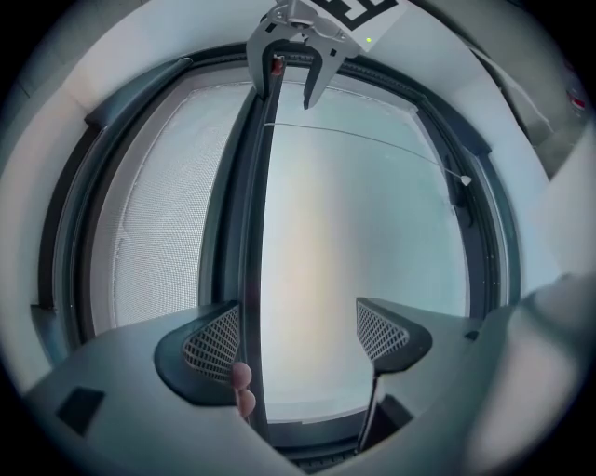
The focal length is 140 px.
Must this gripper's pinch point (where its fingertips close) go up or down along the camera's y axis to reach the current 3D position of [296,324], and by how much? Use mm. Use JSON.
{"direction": "down", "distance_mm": 59}

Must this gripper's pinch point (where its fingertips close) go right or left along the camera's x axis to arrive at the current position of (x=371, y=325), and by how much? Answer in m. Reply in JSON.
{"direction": "right", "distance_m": 0.033}

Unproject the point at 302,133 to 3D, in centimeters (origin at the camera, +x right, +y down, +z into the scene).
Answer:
(0.9, -19.3, 23.1)

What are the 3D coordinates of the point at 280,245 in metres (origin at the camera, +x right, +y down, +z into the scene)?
(-0.022, 0.013, 0.180)

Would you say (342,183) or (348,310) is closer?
(348,310)

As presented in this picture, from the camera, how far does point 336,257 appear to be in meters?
0.184

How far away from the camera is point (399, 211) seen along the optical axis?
0.212m

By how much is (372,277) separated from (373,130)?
322 mm

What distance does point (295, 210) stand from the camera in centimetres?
19.3

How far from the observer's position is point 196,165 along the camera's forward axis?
0.199m

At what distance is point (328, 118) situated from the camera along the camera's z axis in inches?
9.87

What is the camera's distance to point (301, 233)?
0.186m

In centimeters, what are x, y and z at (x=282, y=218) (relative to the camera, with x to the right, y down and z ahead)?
(-2.0, -2.4, 18.9)

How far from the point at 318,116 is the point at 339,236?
0.267 m

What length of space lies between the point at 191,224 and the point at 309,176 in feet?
0.629

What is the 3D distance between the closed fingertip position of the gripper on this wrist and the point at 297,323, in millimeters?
77

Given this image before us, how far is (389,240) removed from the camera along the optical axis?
0.197 m

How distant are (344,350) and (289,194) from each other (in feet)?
0.763

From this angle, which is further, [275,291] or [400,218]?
[400,218]

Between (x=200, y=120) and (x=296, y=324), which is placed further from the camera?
(x=200, y=120)

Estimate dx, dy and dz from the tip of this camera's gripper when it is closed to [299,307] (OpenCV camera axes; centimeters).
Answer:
(-0.6, 3.7, 5.5)

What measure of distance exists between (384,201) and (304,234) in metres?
0.150

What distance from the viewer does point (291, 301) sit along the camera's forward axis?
166 mm

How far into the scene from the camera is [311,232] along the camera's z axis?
18.8 cm

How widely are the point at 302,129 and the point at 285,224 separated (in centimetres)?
19.7
